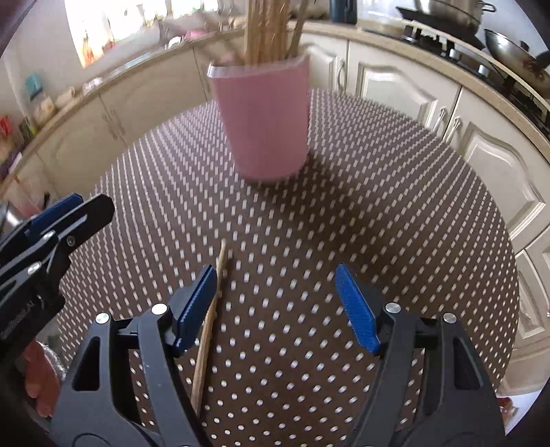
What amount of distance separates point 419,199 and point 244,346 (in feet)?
0.672

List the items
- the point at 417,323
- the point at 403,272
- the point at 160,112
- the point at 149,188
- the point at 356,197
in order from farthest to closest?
the point at 160,112
the point at 149,188
the point at 356,197
the point at 403,272
the point at 417,323

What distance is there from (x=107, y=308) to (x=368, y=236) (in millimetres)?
249

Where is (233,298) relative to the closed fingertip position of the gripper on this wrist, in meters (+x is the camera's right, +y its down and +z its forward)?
(-0.032, 0.028, 0.015)

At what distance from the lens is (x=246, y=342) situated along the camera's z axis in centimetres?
12.4

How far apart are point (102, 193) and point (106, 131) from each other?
2.378 feet

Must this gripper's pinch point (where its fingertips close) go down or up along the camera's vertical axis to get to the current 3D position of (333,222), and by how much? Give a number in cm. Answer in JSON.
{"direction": "up", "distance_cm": 2.7}

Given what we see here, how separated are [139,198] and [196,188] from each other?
7.7cm

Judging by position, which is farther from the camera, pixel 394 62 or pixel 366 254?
pixel 394 62

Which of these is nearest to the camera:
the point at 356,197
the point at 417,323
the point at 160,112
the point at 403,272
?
the point at 417,323

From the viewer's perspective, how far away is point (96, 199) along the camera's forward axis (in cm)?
9.0

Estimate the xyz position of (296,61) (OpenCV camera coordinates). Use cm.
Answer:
(1.4, -11.0, 12.7)

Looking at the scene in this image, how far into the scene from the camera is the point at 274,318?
0.134m

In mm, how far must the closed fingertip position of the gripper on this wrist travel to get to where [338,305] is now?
52

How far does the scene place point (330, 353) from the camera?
0.378 feet

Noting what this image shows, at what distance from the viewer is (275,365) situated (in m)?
0.114

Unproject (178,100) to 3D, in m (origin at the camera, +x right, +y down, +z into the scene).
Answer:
(-0.431, -0.488, 0.774)

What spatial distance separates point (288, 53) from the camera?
5.83 inches

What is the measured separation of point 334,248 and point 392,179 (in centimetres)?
10.6

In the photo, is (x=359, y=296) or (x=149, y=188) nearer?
(x=359, y=296)

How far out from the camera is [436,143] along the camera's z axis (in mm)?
232

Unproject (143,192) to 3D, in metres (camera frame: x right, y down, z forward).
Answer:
(-0.160, -0.022, 0.219)

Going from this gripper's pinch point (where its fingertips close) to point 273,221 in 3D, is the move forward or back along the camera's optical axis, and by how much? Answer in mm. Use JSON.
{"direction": "forward", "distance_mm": 52}

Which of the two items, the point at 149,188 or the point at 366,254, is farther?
the point at 149,188

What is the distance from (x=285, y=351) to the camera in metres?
0.119

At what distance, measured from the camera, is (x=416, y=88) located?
42.9 centimetres

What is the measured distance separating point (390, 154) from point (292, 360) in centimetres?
23.3
